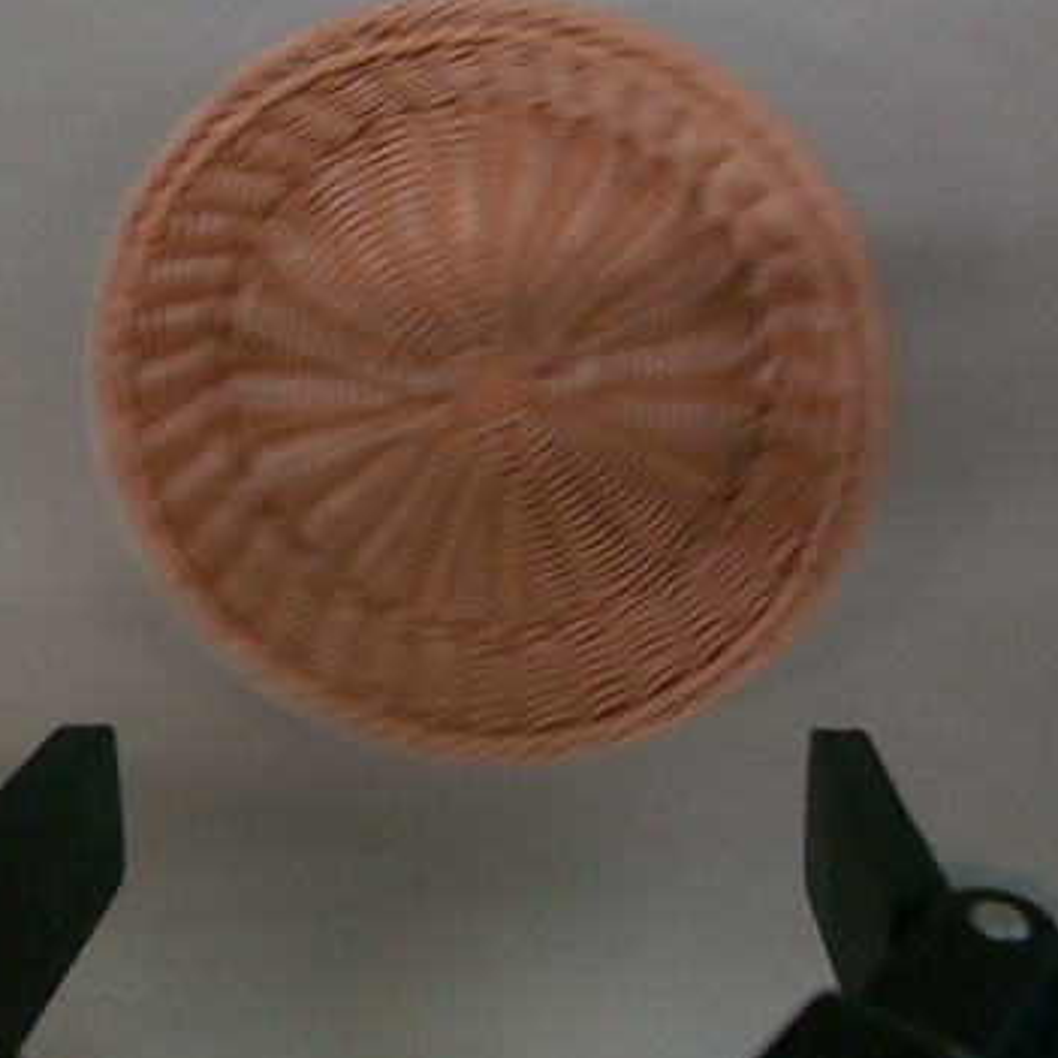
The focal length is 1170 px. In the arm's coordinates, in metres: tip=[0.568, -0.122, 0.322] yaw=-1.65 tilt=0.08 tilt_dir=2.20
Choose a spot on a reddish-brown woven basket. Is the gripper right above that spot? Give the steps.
Reddish-brown woven basket: pixel (495, 342)
Where the gripper would land: (569, 336)
Gap right in the image ≈ -0.029 m
Gap up in the image ≈ -0.002 m
Image right, in the arm's axes = (cos(yaw), sin(yaw)) = (cos(-1.65), sin(-1.65)) = (-0.079, -0.997)
Image up, in the arm's axes = (-sin(yaw), cos(yaw)) = (0.997, -0.079)
Move = gap right × image right + gap up × image up = -0.029 × (-0.079, -0.997) + (-0.002) × (0.997, -0.079) = (0.000, 0.029) m
New position = tip + move = (0.568, -0.122) + (0.000, 0.029) = (0.568, -0.093) m
Length of the move = √(0.000² + 0.029²) = 0.029 m
Lined up (within 0.02 m)? 0.029 ≥ 0.02, so no
